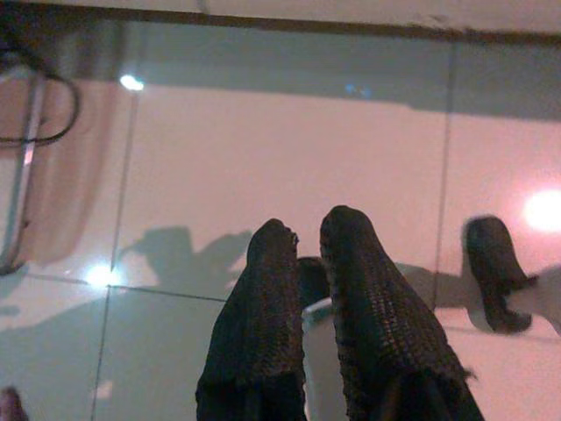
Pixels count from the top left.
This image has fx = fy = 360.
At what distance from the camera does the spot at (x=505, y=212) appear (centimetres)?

I'd estimate 58.7 cm.

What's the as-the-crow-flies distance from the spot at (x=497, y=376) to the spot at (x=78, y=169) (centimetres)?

It comes to 80.3 cm.

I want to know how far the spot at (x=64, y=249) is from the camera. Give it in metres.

Estimated at 0.630 m.

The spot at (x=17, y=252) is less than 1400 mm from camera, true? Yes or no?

yes

